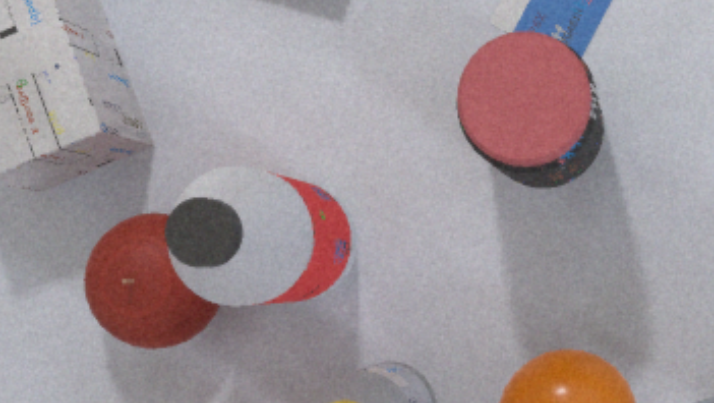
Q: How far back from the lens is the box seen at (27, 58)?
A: Approximately 70.3 centimetres.
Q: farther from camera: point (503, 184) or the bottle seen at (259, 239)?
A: Point (503, 184).
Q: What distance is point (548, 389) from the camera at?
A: Approximately 64.9 centimetres.
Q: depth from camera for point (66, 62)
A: Approximately 69.9 centimetres.
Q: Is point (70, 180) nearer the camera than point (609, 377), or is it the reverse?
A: Point (609, 377).
